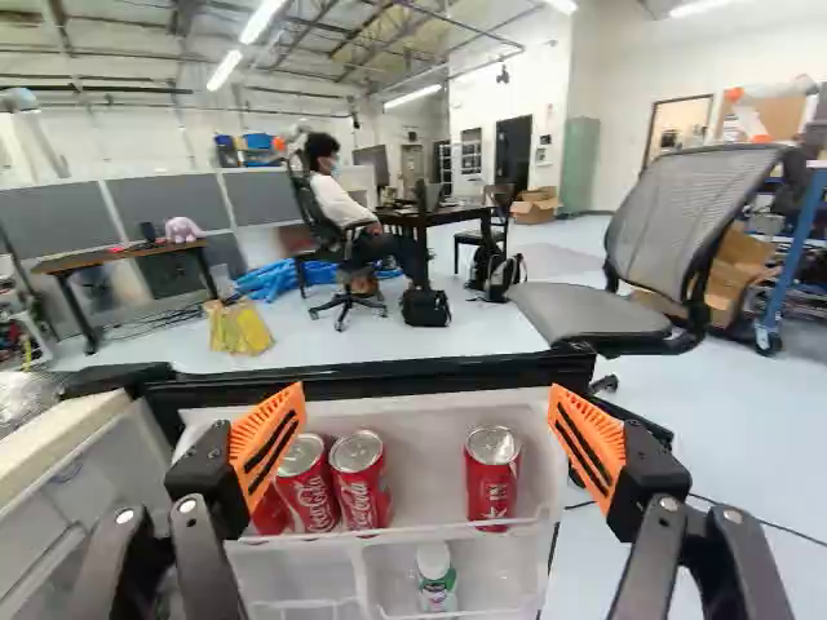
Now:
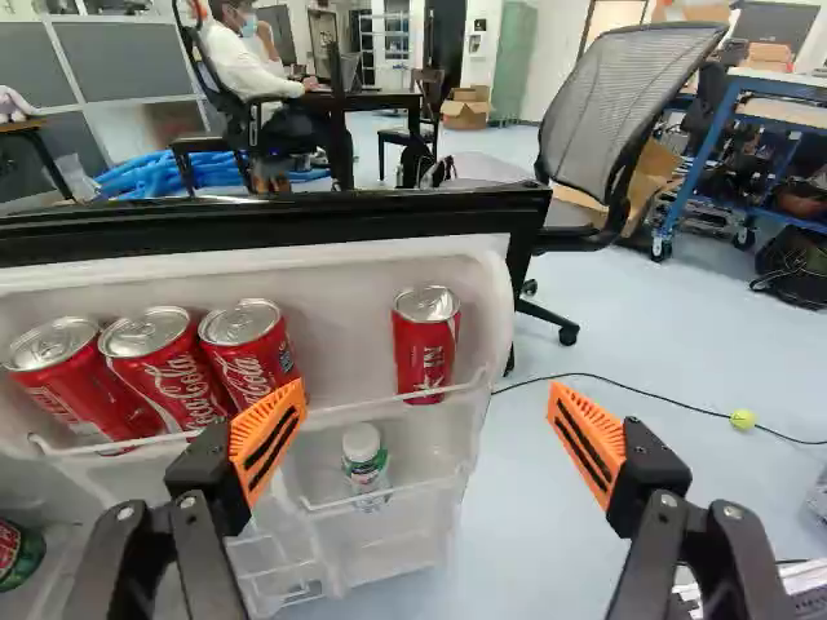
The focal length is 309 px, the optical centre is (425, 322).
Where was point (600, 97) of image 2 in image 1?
[664, 210]
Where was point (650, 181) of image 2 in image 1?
[741, 271]
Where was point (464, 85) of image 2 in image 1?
[532, 188]
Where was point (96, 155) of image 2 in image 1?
[238, 263]
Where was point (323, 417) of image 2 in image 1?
[404, 535]
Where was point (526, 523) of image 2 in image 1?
out of view
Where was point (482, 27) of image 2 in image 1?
[547, 141]
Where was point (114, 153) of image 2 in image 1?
[251, 261]
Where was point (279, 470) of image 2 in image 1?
[364, 578]
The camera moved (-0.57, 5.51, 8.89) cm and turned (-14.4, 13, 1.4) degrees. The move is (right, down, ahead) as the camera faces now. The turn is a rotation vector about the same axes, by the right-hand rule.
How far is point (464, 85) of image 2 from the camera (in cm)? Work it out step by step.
Same point in image 1: (532, 188)
Lens distortion: small
With the camera's turn undone = (532, 188) rotated by (14.4, -13, -1.4) degrees = (464, 91)
Parallax in y = 91 - 85 = 6 px, too small to triangulate
Depth by eye ≈ 573.9 cm
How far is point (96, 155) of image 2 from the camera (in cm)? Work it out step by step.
Same point in image 1: (238, 263)
Lens distortion: too large to triangulate
Depth by eye ≈ 237.7 cm
